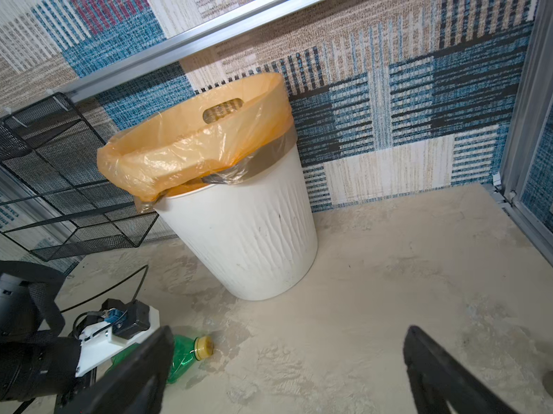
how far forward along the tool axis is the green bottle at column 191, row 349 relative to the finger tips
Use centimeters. About 18.1 cm along the axis.
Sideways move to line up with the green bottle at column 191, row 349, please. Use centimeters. It comes to 15.2 cm left.
